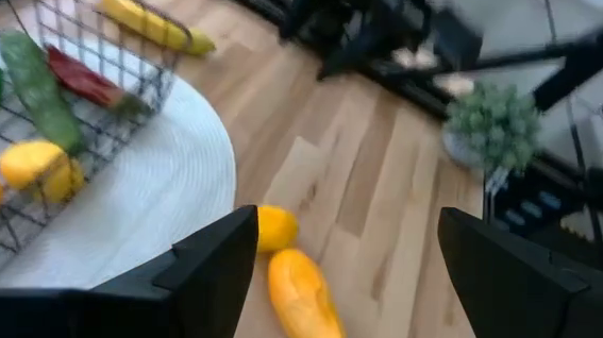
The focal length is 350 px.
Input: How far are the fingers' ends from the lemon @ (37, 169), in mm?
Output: about 318 mm
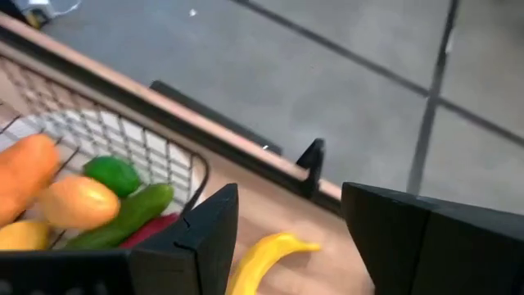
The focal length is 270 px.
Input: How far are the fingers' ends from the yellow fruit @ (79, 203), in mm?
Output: about 297 mm
